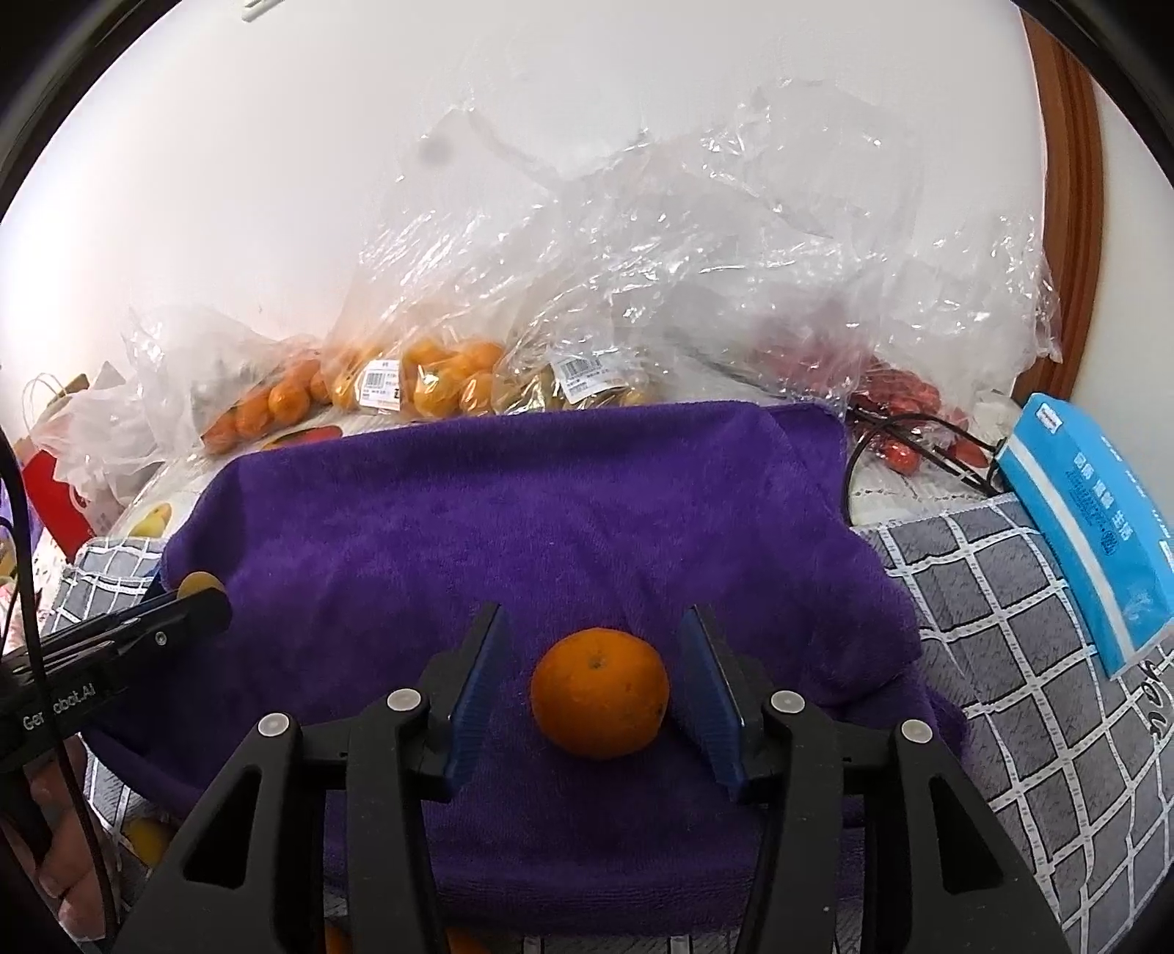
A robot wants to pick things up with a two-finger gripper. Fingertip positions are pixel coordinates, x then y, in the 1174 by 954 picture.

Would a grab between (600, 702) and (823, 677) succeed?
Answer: No

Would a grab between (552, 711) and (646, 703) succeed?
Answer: No

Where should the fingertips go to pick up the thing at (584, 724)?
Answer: [[503, 722], [694, 688]]

